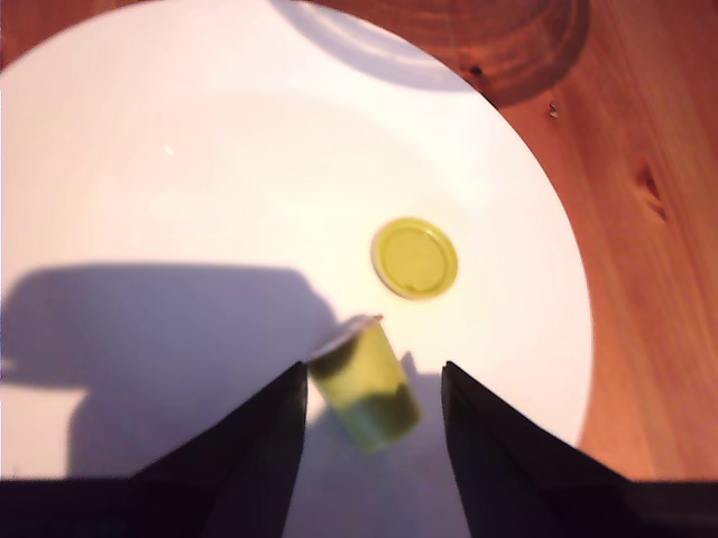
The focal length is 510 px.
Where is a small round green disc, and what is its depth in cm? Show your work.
Pixel: (415, 260)
Endpoints: (395, 220), (433, 296)
Size in the image = √((433 − 395)² + (296 − 220)²) = 85 px
True size ≈ 3.1 cm
Distance from the camera = focal length × true size ÷ size in the image = 510 × 3.1 ÷ 85 = 18.6 cm
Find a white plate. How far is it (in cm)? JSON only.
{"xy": [205, 170], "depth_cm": 17.0}
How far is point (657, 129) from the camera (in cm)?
26.2
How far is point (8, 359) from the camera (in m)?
0.132
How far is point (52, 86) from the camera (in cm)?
15.2
